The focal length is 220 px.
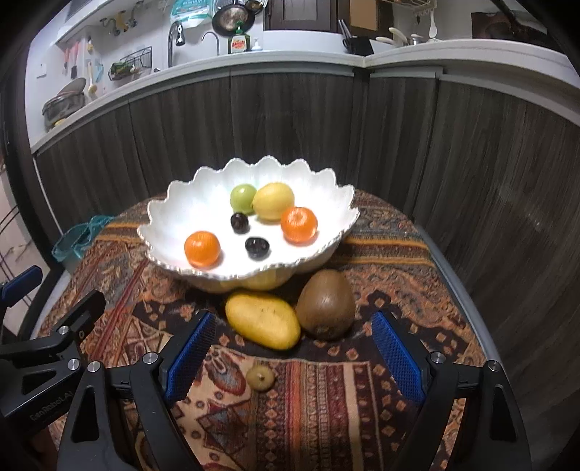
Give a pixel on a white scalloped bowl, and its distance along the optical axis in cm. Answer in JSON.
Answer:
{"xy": [173, 203], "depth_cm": 30.8}

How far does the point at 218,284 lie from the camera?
191mm

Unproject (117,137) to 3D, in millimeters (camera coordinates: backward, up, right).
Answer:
(-591, 439, -690)

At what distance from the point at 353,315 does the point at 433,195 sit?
1.091 feet

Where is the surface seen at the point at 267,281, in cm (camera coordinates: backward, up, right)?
(-19.2, -2.8, -2.3)

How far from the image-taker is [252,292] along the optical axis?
20.5 centimetres

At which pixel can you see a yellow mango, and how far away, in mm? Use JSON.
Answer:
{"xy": [262, 320], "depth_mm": 183}

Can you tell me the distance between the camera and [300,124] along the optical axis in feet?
2.191

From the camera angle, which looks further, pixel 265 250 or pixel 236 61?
pixel 236 61

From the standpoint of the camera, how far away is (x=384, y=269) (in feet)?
0.873

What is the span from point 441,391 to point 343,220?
0.230m

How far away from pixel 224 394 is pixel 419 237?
33.8 centimetres

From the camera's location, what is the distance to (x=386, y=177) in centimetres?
55.2

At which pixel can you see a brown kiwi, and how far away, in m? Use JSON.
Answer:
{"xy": [326, 304], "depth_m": 0.174}

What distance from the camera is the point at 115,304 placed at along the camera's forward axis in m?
0.211

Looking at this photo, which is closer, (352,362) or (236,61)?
(352,362)

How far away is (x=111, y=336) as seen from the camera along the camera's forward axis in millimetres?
178

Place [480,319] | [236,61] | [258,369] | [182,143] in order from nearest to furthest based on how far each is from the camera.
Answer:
[258,369] < [480,319] < [236,61] < [182,143]

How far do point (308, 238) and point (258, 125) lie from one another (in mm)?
563

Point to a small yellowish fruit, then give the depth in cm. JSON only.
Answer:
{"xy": [260, 377], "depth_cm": 15.2}

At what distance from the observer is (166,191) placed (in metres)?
0.779
